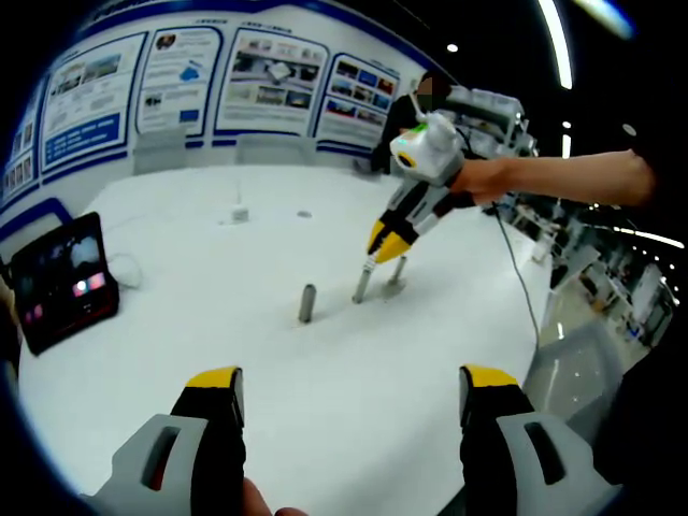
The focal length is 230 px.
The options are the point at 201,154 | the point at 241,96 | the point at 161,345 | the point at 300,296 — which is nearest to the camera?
the point at 161,345

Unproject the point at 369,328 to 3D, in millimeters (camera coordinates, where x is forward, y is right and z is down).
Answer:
(305, 30, 89)

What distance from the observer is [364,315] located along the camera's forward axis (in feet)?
1.06

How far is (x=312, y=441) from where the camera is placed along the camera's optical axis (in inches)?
6.38

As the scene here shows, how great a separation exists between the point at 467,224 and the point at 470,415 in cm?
104.1

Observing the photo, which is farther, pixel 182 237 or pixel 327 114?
pixel 327 114

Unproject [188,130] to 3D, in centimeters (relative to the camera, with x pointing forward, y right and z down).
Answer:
(132.8, -133.7, -111.8)

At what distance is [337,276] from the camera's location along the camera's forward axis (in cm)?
38.5

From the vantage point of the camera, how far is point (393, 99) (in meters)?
2.25

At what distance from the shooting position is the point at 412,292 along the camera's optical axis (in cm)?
39.6

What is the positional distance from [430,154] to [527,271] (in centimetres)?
77.8

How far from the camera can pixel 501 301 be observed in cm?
44.8

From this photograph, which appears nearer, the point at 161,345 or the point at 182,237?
the point at 161,345

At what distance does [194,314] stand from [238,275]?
100mm

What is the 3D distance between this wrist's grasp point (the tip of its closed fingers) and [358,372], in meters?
0.14

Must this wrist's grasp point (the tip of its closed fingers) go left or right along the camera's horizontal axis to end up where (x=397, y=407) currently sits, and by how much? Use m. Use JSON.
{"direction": "right", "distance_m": 0.051}

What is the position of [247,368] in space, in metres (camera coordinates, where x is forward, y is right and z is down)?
(0.210, -0.107, 0.112)

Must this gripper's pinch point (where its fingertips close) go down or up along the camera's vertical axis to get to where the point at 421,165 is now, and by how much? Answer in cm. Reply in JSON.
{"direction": "up", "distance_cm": 17.0}

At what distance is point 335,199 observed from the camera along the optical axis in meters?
0.72

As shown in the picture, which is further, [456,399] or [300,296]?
[300,296]

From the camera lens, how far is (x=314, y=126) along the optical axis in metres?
2.00

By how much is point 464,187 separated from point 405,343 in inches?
8.71

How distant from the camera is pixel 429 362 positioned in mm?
271

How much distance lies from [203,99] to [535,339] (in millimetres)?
2378

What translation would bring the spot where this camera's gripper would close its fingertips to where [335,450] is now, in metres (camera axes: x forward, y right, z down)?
(0.043, -0.014, 0.115)

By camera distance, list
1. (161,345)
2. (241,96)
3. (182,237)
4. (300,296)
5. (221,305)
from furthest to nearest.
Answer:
(241,96)
(182,237)
(300,296)
(221,305)
(161,345)

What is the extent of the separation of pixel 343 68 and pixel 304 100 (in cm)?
56.7
